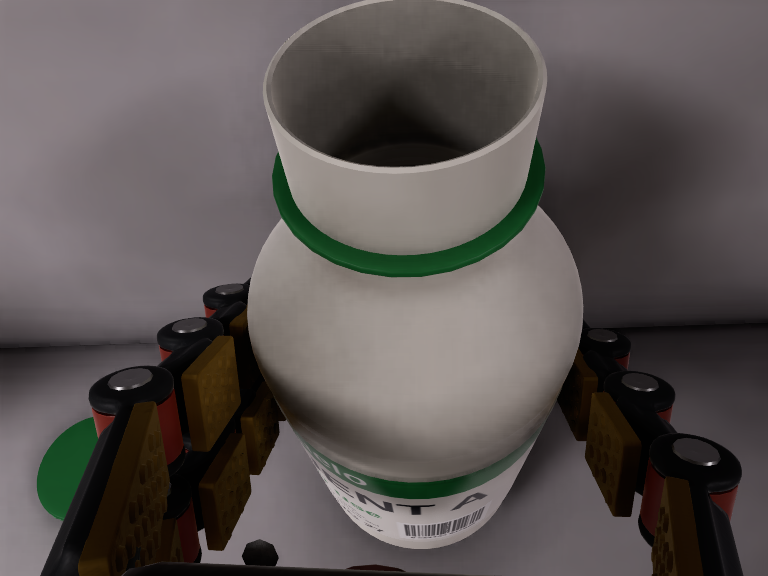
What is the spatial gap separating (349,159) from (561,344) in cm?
6.0

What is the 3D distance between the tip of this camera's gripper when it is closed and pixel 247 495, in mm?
63

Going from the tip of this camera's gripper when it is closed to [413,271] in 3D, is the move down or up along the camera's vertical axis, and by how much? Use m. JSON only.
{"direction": "up", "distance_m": 0.021}

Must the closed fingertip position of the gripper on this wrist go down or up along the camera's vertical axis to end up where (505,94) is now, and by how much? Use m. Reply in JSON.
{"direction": "up", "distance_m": 0.052}

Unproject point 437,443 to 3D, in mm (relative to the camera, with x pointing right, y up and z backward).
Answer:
(10, -30, -107)

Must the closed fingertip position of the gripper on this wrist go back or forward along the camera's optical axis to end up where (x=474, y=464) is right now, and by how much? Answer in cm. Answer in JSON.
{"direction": "back", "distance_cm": 4.7}

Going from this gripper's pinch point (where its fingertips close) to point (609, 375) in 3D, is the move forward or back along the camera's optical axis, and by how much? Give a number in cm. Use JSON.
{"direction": "back", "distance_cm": 3.8}

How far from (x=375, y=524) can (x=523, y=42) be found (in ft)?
0.51

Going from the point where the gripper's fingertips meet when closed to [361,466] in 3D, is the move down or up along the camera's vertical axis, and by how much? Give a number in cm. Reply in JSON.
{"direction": "down", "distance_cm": 2.1}

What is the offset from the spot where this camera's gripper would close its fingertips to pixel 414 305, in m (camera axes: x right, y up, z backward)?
(-0.004, 0.015, 0.072)

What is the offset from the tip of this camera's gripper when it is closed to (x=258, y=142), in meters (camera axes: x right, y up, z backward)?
(-0.051, 0.067, -0.013)

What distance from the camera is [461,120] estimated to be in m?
0.11

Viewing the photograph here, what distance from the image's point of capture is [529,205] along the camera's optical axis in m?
0.09

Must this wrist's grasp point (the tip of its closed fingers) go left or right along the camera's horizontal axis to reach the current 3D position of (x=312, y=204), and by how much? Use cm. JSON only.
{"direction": "left", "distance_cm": 2.0}

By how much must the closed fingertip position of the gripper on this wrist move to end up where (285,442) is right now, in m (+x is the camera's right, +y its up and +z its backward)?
(-0.058, -0.057, -0.100)

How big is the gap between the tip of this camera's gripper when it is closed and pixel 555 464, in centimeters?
12.7

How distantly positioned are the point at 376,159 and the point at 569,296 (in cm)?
5.6

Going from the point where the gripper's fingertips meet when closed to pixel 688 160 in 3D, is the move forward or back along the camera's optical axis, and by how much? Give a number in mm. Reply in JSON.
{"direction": "forward", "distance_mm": 20}

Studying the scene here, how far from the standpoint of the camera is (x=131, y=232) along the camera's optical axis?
0.726 ft

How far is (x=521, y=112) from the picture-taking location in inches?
3.60
